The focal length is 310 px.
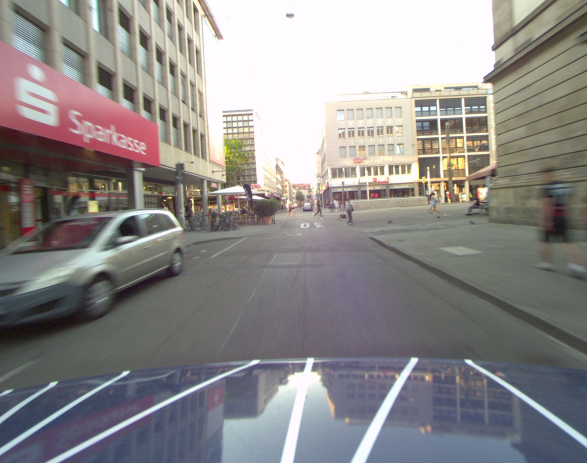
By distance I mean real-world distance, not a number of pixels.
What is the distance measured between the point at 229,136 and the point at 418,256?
49.6 metres

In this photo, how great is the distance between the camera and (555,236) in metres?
4.61

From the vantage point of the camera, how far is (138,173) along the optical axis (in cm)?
1522

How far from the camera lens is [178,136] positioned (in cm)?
2008

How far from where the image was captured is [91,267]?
4814mm

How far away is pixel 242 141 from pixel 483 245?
53.5 meters

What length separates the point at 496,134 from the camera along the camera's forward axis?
12552 mm

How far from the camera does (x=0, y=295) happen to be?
13.3 ft

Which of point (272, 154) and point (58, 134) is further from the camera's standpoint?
point (272, 154)

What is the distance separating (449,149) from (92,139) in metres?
48.2

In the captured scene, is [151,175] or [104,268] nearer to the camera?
[104,268]

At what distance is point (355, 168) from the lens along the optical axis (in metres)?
56.5

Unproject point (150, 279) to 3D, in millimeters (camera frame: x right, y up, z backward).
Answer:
(-2798, -935, -6373)

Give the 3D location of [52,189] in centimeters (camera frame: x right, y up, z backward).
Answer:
(-1028, 184, -1368)

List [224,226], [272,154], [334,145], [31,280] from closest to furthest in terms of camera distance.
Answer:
1. [31,280]
2. [224,226]
3. [334,145]
4. [272,154]

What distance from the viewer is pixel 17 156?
970 cm

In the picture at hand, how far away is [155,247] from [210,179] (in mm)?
20509

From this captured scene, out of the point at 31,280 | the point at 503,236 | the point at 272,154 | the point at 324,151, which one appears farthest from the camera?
the point at 272,154

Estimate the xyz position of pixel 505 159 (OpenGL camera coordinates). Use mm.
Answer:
(8896, 3023, -12146)

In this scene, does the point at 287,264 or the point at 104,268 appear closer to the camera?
the point at 104,268

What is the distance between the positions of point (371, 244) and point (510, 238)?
4623 mm

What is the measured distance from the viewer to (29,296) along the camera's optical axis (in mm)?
4104

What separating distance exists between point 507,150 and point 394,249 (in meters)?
7.04
